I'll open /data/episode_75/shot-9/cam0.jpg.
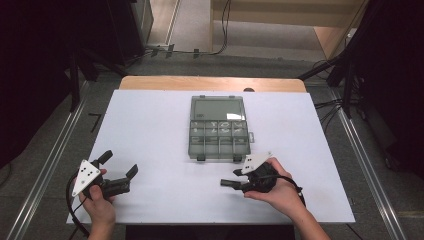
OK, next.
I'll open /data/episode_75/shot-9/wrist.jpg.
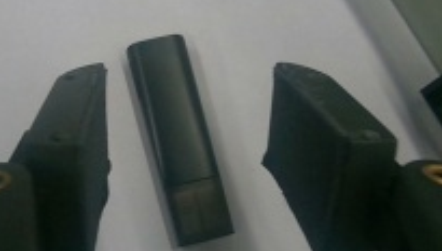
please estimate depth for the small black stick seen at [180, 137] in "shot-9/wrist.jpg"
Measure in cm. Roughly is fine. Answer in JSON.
{"value_cm": 13}
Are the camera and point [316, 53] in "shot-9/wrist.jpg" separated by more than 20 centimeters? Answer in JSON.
{"value": false}
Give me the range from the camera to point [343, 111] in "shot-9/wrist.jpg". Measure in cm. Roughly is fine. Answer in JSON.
{"value_cm": 9}
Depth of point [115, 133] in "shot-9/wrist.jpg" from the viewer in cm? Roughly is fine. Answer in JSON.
{"value_cm": 14}
